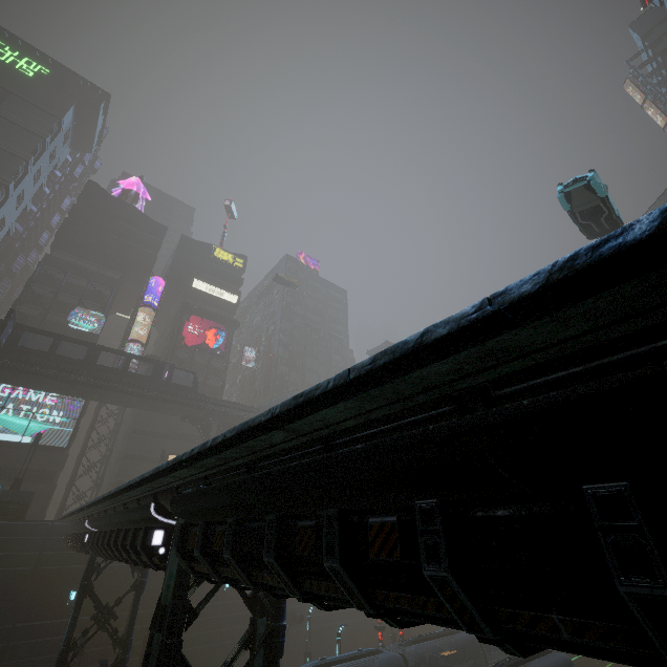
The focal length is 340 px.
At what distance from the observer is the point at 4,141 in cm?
4994

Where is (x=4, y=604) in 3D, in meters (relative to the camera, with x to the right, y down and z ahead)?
(-22.43, 18.48, 22.79)

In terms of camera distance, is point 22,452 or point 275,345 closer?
point 22,452

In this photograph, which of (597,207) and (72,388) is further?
(72,388)

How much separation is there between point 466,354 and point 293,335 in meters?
60.5

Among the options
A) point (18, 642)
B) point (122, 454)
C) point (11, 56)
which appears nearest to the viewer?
point (18, 642)

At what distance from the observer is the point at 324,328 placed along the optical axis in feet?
232

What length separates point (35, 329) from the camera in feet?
100.0

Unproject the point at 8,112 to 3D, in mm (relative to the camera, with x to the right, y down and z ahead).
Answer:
(-49995, -33984, 51465)

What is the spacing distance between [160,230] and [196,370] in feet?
79.5

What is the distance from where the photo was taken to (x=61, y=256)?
4492cm

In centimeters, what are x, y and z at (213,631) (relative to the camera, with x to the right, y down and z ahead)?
(-1047, 2596, 2917)

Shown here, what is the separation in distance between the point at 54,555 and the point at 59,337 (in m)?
18.1

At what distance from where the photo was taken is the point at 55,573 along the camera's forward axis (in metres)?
24.7

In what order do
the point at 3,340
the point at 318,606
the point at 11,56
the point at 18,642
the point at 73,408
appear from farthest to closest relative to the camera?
the point at 11,56
the point at 73,408
the point at 3,340
the point at 18,642
the point at 318,606

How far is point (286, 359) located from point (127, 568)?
118 feet

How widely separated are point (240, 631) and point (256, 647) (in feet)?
99.5

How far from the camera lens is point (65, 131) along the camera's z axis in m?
60.6

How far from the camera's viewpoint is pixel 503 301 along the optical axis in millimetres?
1888

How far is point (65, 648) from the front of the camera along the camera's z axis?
15034 mm

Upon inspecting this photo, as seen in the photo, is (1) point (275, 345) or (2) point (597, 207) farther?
(1) point (275, 345)

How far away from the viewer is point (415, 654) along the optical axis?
23148 millimetres

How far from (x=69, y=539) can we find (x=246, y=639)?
21.4 meters
